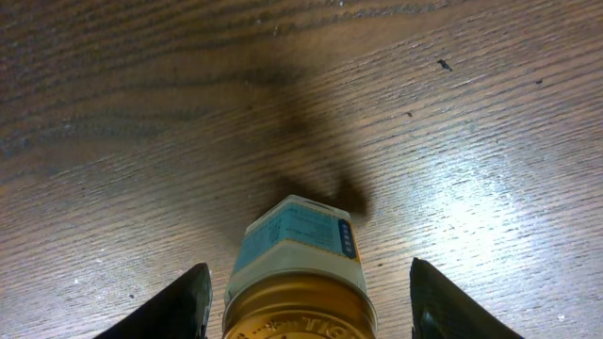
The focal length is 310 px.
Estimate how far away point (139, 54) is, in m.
0.10
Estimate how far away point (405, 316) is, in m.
0.13
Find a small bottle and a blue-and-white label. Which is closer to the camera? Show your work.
Small bottle: pixel (296, 298), depth ≈ 7.0 cm
Blue-and-white label: pixel (298, 224), depth ≈ 9.2 cm
Depths: 7.0 < 9.2
Closer: small bottle
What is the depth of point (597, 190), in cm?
10.8
